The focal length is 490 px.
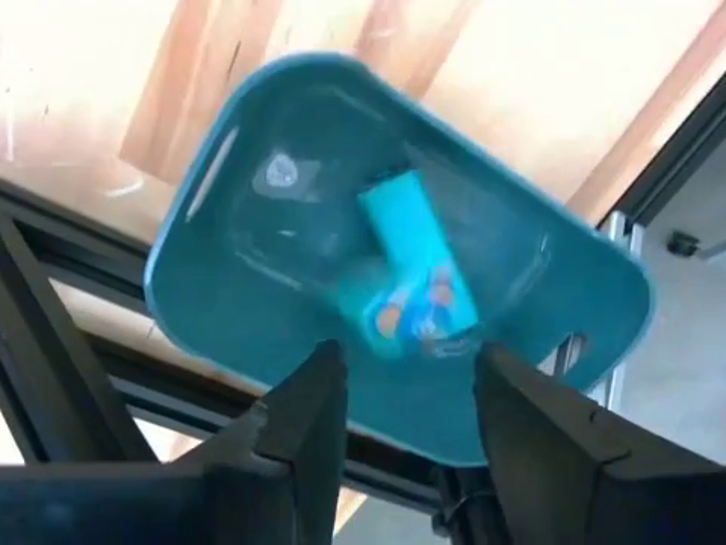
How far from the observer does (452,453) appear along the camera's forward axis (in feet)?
0.63

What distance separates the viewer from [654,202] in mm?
212

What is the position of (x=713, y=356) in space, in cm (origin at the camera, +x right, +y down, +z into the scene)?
(103.9, 24.9, 142.8)

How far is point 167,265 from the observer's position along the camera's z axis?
0.15 metres

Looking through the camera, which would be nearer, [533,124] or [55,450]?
[55,450]

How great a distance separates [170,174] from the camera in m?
0.19

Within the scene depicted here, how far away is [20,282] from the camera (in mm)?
155

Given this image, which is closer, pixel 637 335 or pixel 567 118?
pixel 637 335

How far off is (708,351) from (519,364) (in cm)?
166.8

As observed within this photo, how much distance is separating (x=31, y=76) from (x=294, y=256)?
113 mm

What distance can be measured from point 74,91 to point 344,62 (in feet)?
0.37

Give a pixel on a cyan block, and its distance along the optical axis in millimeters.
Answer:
[407,249], 188 millimeters

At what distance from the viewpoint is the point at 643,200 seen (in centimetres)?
21.2

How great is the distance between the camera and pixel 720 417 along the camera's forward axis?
155.6 centimetres

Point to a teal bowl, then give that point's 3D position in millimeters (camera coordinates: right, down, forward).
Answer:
(257, 197), at (-41, -29, 193)

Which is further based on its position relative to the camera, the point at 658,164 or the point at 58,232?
the point at 658,164

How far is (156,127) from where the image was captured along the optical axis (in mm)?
185

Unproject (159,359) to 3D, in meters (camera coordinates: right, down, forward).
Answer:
(-0.097, 0.042, 0.234)

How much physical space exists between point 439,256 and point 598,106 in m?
0.09
